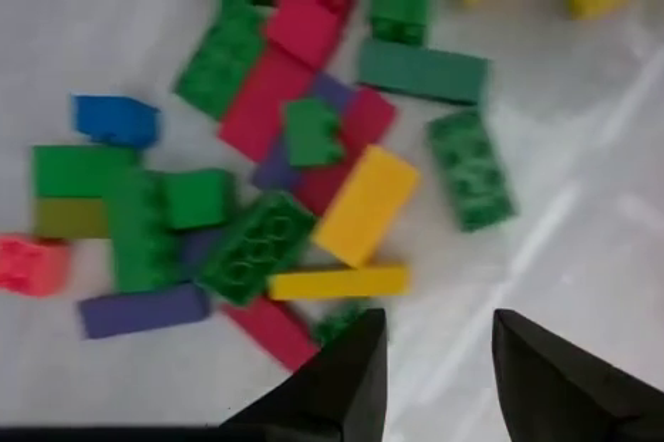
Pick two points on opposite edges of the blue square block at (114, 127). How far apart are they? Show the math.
Real size ≈ 2.5 cm
Edges: (114, 144), (116, 97)
Size in the image = √((116 − 114)² + (144 − 97)²) = 47 px
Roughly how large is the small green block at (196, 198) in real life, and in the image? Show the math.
Real size ≈ 3.5 cm
Edges: (167, 202), (234, 195)
Size in the image = √((234 − 167)² + (202 − 195)²) = 67 px
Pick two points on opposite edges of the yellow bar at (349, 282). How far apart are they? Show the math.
Real size ≈ 7.7 cm
Edges: (269, 289), (409, 278)
Size in the image = √((409 − 269)² + (289 − 278)²) = 140 px
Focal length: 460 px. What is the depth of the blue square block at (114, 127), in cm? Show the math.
Depth = focal length × real size ÷ size in the image = 460 × 2.5 ÷ 47 = 24.5 cm
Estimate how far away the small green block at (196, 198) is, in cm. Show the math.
Depth = focal length × real size ÷ size in the image = 460 × 3.5 ÷ 67 = 24.0 cm
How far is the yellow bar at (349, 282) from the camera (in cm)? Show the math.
Depth = focal length × real size ÷ size in the image = 460 × 7.7 ÷ 140 = 25.3 cm
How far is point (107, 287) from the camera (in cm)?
28.5
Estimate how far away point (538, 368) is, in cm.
7.8
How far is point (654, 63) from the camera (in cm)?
26.0
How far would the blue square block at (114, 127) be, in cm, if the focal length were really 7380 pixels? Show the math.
Depth = focal length × real size ÷ size in the image = 7380 × 2.5 ÷ 47 = 392.6 cm
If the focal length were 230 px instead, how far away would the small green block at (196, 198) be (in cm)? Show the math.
Depth = focal length × real size ÷ size in the image = 230 × 3.5 ÷ 67 = 12.0 cm
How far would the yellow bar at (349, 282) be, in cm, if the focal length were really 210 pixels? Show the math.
Depth = focal length × real size ÷ size in the image = 210 × 7.7 ÷ 140 = 11.6 cm
